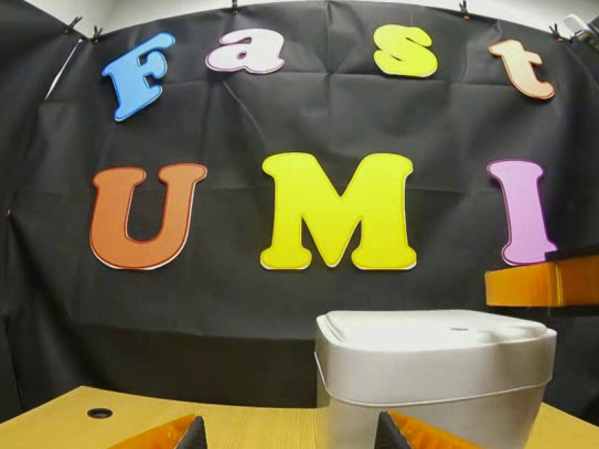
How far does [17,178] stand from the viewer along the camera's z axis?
2.331 feet

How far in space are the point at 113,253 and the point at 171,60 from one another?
2.036 ft

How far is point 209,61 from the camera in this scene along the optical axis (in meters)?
0.848

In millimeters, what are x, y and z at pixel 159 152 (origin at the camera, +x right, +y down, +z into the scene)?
(-333, -205, 790)

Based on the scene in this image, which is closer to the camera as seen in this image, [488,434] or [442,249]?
[488,434]

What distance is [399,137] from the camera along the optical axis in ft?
2.617

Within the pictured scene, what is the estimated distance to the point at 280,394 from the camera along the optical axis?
0.665 meters

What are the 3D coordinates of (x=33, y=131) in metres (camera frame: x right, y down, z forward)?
(-0.737, -0.331, 0.755)

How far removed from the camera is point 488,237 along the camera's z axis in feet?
2.308

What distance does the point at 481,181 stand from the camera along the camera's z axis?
73.9cm

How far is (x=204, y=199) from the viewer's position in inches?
30.00

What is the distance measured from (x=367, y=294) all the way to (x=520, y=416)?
54.4 cm

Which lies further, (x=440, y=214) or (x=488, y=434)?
(x=440, y=214)

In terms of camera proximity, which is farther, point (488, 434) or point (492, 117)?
point (492, 117)

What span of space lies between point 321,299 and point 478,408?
1.797 feet

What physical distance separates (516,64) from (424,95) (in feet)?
1.250

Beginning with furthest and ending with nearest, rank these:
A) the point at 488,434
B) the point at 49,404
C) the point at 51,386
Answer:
the point at 51,386 → the point at 49,404 → the point at 488,434

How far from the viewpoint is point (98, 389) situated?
58.0 centimetres

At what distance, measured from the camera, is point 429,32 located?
2.924 feet

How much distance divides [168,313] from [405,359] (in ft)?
2.098

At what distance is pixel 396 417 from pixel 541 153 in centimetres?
90.0

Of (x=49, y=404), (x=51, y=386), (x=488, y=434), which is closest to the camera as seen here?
(x=488, y=434)

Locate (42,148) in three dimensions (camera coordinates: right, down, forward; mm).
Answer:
(-687, -264, 752)
